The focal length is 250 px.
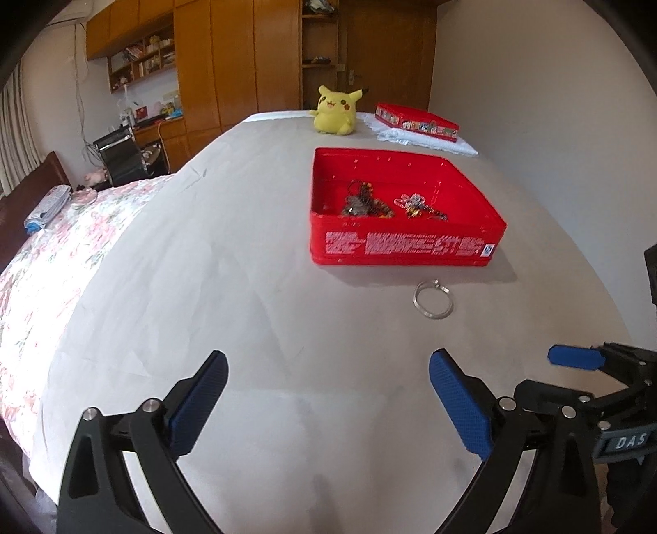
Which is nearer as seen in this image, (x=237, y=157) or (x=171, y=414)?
(x=171, y=414)

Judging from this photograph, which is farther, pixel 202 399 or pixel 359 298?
pixel 359 298

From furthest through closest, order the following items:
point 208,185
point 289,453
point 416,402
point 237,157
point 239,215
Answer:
point 237,157 > point 208,185 > point 239,215 > point 416,402 > point 289,453

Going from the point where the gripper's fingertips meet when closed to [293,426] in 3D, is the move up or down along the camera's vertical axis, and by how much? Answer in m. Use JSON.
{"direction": "down", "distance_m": 0.080}

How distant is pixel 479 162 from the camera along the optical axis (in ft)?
2.08

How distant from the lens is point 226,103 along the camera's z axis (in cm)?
166.1

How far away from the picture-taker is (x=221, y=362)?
4.12 inches

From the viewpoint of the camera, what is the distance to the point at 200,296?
0.853 ft

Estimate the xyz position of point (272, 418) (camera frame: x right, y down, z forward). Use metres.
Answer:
(-0.045, 0.110, 0.177)

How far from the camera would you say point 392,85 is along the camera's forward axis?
2.02 metres

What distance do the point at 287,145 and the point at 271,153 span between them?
6.7 centimetres

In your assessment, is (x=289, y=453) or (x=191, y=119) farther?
(x=191, y=119)

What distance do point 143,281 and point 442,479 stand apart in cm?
39.5

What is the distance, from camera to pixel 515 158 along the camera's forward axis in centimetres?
106.3

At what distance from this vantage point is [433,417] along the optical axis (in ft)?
0.58

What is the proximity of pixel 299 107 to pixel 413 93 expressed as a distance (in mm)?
1321

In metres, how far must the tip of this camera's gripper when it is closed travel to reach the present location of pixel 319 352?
0.10

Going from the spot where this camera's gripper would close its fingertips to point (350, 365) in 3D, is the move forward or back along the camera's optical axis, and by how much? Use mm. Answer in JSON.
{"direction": "forward", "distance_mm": 82}

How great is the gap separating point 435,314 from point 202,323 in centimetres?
24.5

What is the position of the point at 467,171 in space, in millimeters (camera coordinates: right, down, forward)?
(369, -292, 557)

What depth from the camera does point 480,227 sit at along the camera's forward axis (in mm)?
255

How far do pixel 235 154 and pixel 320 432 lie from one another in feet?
2.12

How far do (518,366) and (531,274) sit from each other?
0.17 m

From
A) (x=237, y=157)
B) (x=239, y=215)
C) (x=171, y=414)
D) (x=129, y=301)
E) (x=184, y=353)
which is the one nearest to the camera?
(x=171, y=414)

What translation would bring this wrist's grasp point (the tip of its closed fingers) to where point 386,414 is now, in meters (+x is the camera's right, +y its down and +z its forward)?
(0.047, 0.074, 0.050)

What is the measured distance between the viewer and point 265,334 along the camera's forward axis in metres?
0.23

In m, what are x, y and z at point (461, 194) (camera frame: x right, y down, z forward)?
(0.225, -0.147, 0.370)
